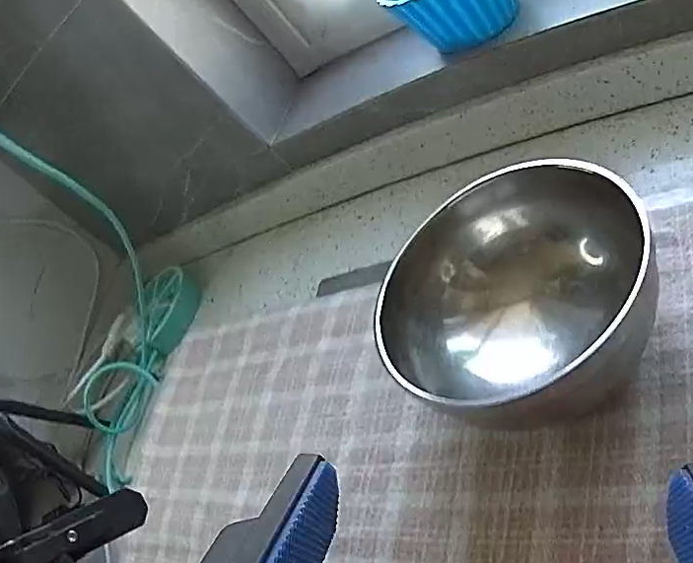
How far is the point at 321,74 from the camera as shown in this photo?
0.61 metres

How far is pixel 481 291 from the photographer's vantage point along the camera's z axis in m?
0.32

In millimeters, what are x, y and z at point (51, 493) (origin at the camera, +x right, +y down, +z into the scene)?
(-413, 269, 718)

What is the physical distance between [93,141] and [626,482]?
0.63 meters

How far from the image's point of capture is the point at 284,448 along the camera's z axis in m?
0.42

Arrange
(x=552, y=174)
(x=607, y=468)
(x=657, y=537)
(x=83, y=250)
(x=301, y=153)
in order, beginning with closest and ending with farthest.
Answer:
(x=657, y=537), (x=607, y=468), (x=552, y=174), (x=301, y=153), (x=83, y=250)

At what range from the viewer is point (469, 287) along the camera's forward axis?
327mm

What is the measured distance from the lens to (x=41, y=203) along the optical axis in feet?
2.45

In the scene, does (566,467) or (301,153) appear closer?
(566,467)

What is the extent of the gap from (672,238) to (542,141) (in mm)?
188

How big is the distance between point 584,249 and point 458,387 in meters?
0.09

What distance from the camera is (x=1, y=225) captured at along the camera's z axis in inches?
27.43

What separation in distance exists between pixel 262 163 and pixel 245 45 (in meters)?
0.12

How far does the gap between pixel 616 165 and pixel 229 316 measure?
41.1 cm

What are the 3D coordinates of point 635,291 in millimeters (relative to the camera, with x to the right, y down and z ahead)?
(115, 3, 224)

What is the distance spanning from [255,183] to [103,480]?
0.38 meters

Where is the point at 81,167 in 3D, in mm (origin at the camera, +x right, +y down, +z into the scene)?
(-329, -137, 684)

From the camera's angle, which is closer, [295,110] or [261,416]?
[261,416]

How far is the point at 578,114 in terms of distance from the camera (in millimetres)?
445

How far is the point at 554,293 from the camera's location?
29.6cm

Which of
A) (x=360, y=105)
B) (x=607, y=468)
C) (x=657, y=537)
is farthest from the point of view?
(x=360, y=105)

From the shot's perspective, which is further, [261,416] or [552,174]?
[261,416]

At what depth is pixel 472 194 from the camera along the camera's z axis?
0.33 meters
